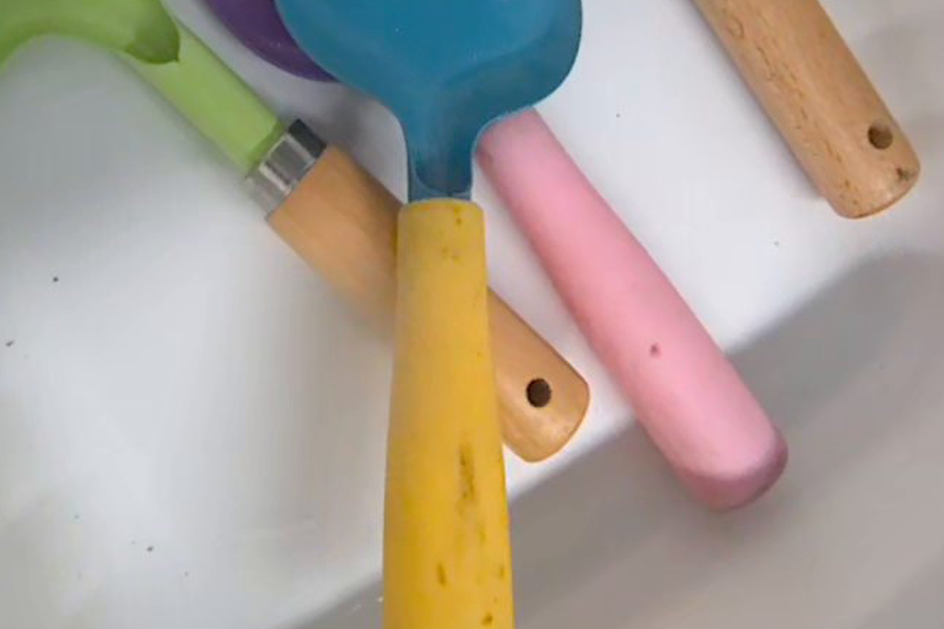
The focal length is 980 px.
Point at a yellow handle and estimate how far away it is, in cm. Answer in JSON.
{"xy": [440, 396], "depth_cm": 18.3}
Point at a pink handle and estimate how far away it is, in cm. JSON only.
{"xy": [619, 319], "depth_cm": 21.8}
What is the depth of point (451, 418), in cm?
18.1
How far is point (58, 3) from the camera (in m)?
0.204
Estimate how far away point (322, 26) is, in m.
0.203
